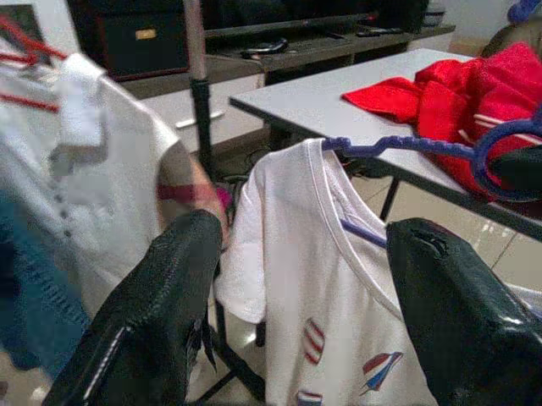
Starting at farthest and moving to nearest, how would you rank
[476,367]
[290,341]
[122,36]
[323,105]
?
[122,36] → [323,105] → [290,341] → [476,367]

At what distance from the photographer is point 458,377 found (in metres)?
0.07

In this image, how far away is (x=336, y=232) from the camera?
294 millimetres

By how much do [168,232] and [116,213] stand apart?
381 mm

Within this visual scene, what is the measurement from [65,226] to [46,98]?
16.7 cm

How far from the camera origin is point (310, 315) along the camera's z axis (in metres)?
0.36

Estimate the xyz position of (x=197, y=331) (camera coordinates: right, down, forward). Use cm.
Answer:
(-1.8, 2.9, 8.1)

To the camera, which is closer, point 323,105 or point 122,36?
point 323,105

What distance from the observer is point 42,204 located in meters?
0.44

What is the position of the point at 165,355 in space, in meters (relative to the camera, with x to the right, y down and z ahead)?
(-0.020, 0.028, 0.065)

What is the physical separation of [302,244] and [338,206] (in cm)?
6.1

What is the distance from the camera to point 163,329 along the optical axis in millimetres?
63

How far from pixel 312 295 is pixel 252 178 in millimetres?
132

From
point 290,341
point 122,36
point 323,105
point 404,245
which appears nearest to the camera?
point 404,245

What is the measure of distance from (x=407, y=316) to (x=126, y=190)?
38.2cm

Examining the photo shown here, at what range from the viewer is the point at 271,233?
0.35m

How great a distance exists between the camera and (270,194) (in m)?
0.33

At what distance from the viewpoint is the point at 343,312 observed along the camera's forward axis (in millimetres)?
326

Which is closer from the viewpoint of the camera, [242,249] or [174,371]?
[174,371]

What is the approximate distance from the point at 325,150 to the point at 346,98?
0.36 m

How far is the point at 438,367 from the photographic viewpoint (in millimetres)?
74

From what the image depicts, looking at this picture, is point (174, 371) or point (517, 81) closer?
point (174, 371)

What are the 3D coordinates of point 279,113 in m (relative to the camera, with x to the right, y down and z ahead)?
(0.008, -0.141, 0.534)
